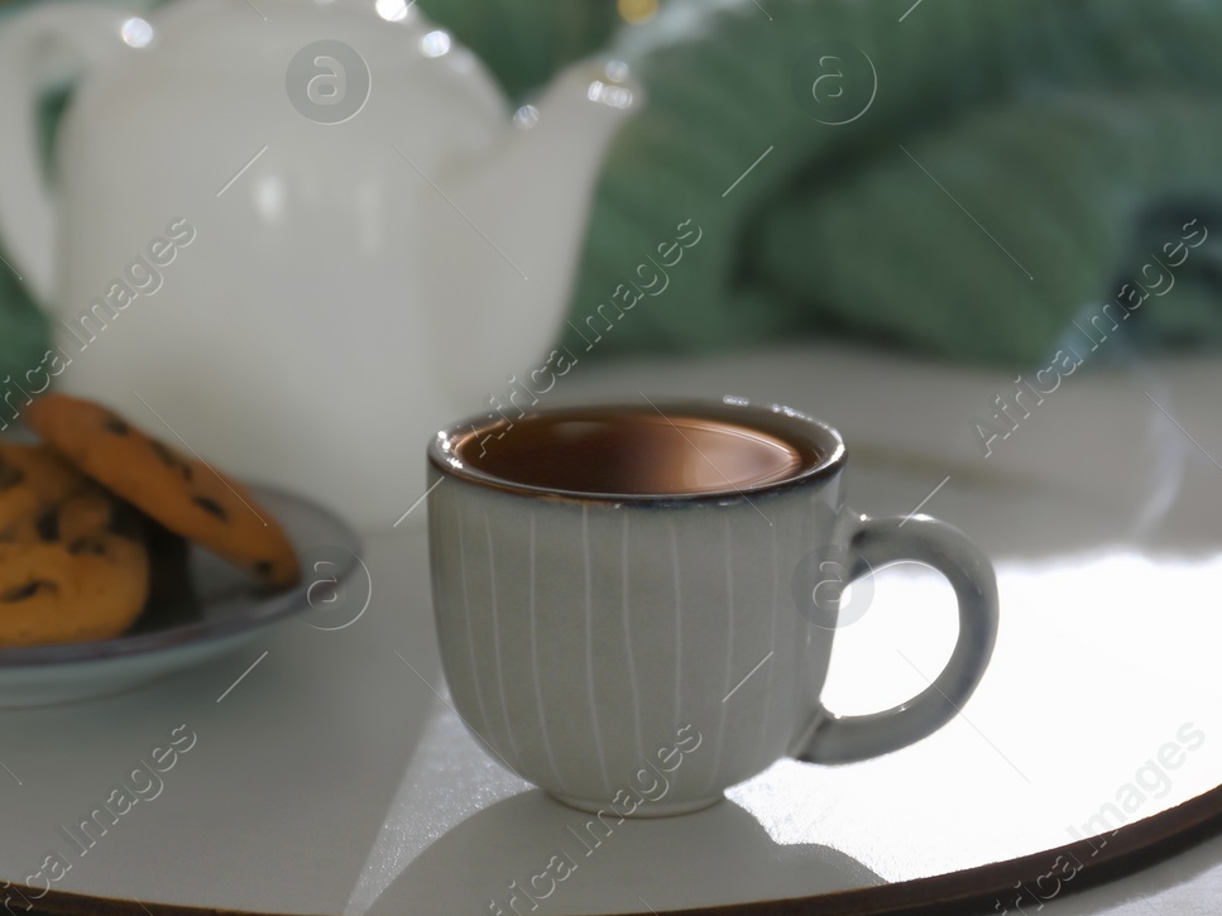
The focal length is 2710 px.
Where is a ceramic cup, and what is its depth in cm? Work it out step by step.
Pixel: (667, 610)
Opposite edges: (436, 590), (995, 642)
Span in pixels = sqrt((995 - 436)**2 + (642 - 590)**2) = 561 px
True span ~ 10.8 cm
Distance from the camera = focal length * true span / span in pixels = 2710 * 10.8 / 561 = 52.2 cm
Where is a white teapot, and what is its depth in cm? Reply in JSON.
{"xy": [284, 226], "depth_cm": 68.1}
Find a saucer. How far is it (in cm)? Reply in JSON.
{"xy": [14, 671], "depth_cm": 54.6}
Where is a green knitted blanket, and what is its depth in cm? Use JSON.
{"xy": [940, 86], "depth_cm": 97.4}
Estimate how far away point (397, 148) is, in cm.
68.3
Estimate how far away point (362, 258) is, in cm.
68.2
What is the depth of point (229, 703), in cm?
58.1
